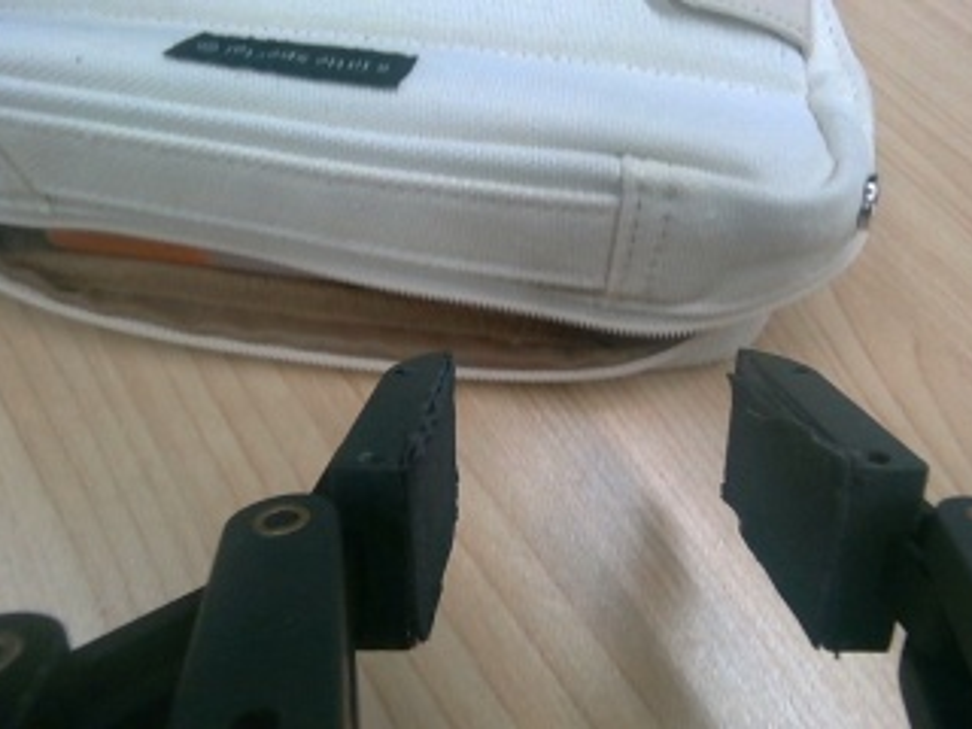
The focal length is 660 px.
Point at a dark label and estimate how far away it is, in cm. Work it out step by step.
Pixel: (293, 59)
Edge pixels: (172, 47), (407, 72)
Span in pixels = sqrt((407 - 172)^2 + (72 - 47)^2) = 236 px
True span: about 4.3 cm
Distance from the camera = focal length * true span / span in pixels = 660 * 4.3 / 236 = 12.0 cm
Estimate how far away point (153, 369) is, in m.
0.150
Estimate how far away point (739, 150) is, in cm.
11.1
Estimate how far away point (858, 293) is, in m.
0.161
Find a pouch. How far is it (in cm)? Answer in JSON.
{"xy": [396, 168], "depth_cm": 11.4}
